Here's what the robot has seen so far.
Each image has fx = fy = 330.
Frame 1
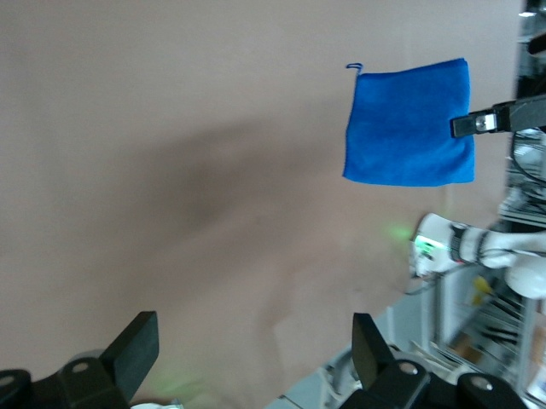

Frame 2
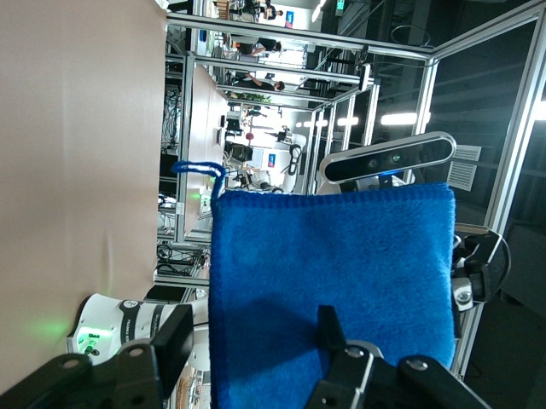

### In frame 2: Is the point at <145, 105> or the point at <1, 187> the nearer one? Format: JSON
{"answer": "point at <1, 187>"}

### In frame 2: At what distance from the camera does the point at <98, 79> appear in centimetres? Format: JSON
{"answer_cm": 83.6}

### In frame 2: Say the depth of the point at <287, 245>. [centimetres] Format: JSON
{"answer_cm": 15.7}

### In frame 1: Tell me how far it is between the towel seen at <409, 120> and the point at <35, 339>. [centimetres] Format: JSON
{"answer_cm": 62.8}

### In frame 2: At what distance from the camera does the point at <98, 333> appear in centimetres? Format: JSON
{"answer_cm": 85.0}

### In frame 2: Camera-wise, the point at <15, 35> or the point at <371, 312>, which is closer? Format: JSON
{"answer": "point at <371, 312>"}

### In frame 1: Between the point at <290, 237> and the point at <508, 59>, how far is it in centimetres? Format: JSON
{"answer_cm": 121.6}

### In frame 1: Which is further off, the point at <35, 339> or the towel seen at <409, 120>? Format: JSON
{"answer": "point at <35, 339>"}

